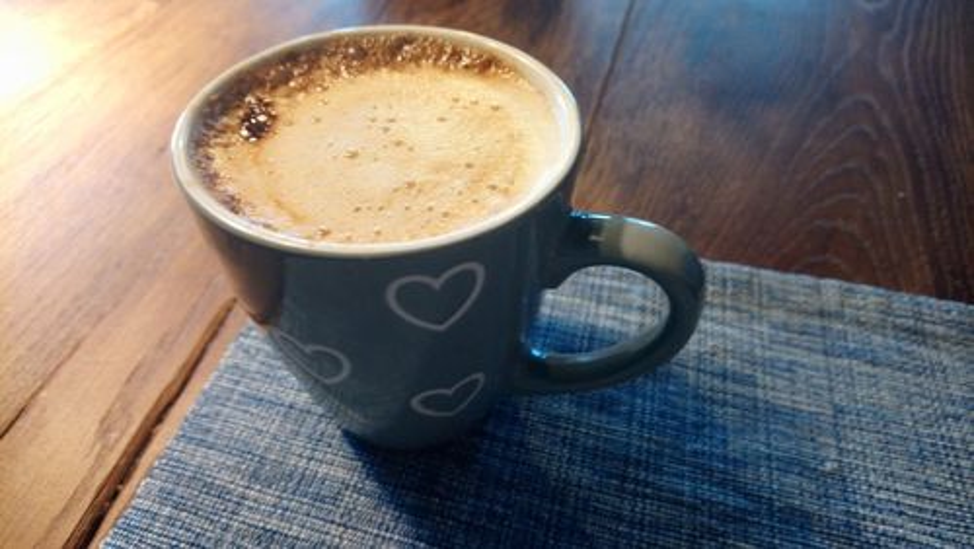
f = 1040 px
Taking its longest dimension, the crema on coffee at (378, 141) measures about 8.8cm.
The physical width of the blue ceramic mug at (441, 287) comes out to 9.1cm.
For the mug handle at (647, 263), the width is 3.5cm.
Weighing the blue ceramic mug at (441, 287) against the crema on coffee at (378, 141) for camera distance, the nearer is the blue ceramic mug.
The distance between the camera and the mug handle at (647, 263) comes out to 22.6cm.
